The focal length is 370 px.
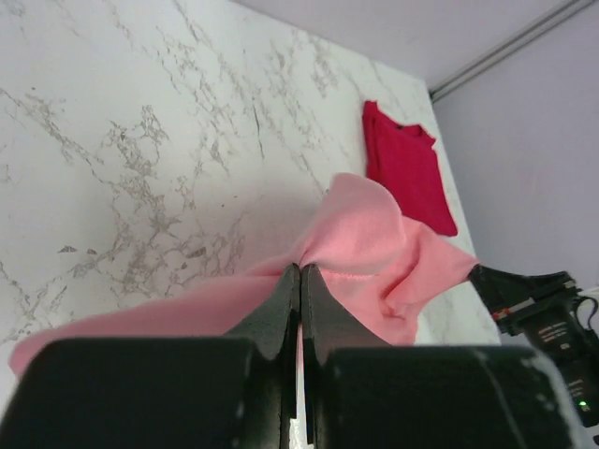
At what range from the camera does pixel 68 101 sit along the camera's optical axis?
1.249ft

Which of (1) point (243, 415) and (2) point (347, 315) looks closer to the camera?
(1) point (243, 415)

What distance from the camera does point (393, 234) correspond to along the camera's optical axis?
173 millimetres

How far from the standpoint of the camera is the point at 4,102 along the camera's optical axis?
1.134ft

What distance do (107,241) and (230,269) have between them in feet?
0.45

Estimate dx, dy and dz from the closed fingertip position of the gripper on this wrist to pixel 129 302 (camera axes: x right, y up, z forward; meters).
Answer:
(-0.172, -0.058, 0.212)

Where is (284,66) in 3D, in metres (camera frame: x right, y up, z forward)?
(-0.033, 0.262, 0.602)

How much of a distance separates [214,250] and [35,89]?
0.24 m

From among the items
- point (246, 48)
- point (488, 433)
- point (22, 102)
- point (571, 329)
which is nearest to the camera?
point (488, 433)

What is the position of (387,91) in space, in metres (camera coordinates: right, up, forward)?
(0.175, 0.287, 0.778)

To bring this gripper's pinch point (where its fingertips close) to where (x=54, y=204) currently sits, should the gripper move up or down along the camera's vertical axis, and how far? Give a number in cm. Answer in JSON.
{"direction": "up", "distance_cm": 3.9}

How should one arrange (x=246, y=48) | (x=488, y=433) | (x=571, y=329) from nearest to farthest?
(x=488, y=433) → (x=571, y=329) → (x=246, y=48)

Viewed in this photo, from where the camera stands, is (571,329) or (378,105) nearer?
(571,329)

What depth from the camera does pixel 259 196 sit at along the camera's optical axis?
49.5cm

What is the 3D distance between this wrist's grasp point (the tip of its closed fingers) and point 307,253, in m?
0.008

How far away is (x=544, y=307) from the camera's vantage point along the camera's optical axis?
41.5cm

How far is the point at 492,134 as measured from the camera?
2.742ft

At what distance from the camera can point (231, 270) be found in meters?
0.44

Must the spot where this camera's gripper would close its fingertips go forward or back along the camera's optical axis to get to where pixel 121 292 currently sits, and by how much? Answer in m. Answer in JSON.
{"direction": "forward", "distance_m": 0.210}

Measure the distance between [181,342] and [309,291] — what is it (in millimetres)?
75

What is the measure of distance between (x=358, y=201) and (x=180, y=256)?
11.36 inches

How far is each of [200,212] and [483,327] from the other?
61.1 cm

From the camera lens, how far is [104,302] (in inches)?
13.70

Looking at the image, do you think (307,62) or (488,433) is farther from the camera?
(307,62)

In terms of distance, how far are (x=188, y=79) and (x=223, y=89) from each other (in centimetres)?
4.9

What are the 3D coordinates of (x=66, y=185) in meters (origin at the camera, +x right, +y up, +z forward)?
(-0.234, 0.040, 0.357)

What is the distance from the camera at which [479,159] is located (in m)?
0.86
